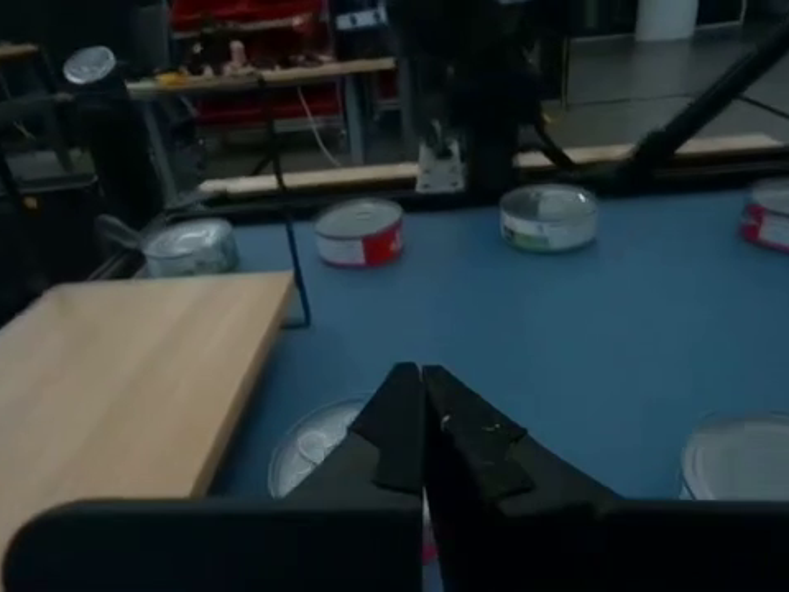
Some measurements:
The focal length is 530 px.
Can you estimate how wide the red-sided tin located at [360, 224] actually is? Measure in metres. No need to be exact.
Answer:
0.07 metres
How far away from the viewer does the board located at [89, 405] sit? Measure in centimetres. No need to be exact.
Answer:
28 centimetres
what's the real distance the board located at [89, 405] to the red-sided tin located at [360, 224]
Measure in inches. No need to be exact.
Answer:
11 inches
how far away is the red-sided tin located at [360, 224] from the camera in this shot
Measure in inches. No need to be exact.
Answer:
19 inches
